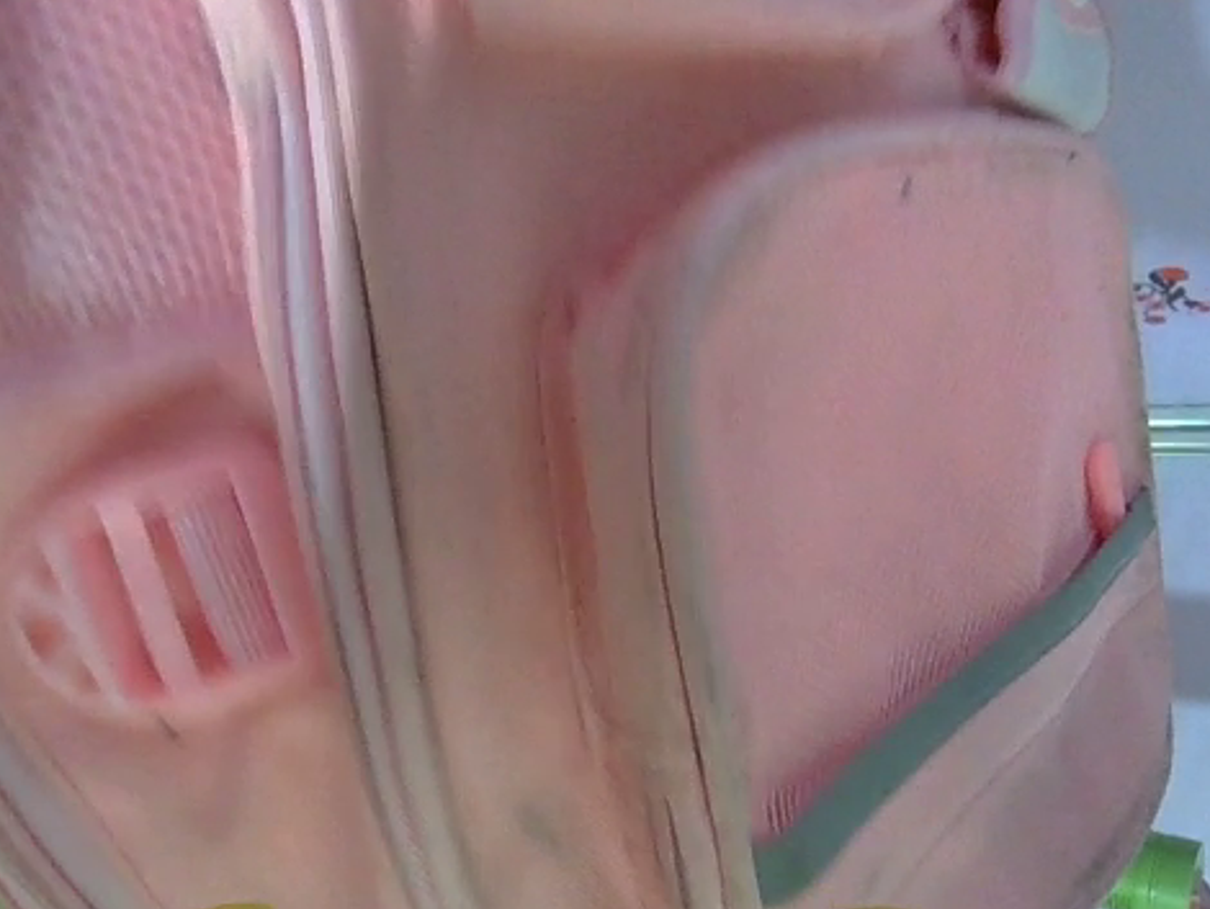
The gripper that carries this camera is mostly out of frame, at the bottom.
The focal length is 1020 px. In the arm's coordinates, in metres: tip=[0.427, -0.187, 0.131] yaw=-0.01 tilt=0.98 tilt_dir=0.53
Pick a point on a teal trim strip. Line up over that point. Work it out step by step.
Teal trim strip: pixel (794, 861)
Spot straight below the gripper: (447, 860)
Error right in the picture: about 0.065 m
Error up in the picture: about -0.015 m
Picture right, in the arm's axes = (cos(yaw), sin(yaw)) = (cos(-0.01), sin(-0.01)) = (1.000, -0.010)
Picture up, in the arm's axes = (-sin(yaw), cos(yaw)) = (0.010, 1.000)
Move = error right * picture right + error up * picture up = 0.065 * (1.000, -0.010) + (-0.015) * (0.010, 1.000) = (0.065, -0.016) m
Target = tip + move = (0.427, -0.187) + (0.065, -0.016) = (0.492, -0.203) m
Length of the move = sqrt(0.065^2 + (-0.016)^2) = 0.067 m
Lined up already (within 0.02 m)? 0.067 >= 0.02, so no
